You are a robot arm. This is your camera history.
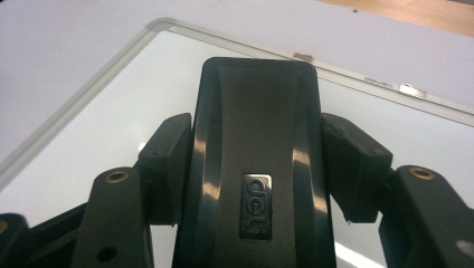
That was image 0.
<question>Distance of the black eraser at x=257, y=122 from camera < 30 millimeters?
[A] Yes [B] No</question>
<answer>B</answer>
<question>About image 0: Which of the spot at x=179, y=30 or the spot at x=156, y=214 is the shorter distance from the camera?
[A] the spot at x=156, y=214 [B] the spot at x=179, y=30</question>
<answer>A</answer>
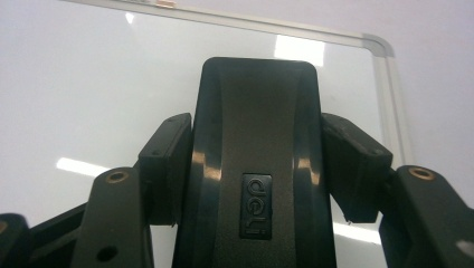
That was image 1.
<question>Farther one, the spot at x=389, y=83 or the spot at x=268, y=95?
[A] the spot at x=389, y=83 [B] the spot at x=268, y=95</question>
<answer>A</answer>
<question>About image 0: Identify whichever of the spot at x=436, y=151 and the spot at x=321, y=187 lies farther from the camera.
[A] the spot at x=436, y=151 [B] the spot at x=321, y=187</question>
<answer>A</answer>
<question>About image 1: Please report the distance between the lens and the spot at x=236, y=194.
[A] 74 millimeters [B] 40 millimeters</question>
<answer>A</answer>
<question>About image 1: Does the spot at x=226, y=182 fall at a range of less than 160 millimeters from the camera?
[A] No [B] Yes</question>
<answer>B</answer>
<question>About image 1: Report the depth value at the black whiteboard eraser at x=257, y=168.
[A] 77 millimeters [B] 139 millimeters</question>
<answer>A</answer>
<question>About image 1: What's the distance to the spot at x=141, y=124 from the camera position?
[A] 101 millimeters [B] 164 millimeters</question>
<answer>B</answer>
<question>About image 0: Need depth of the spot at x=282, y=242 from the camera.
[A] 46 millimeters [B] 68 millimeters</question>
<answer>B</answer>
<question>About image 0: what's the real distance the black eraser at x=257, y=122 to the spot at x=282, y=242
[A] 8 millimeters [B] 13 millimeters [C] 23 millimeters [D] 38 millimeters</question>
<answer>D</answer>
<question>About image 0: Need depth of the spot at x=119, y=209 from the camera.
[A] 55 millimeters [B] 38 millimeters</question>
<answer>A</answer>
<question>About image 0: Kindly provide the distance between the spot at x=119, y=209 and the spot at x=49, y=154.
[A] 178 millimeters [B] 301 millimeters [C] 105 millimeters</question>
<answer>A</answer>
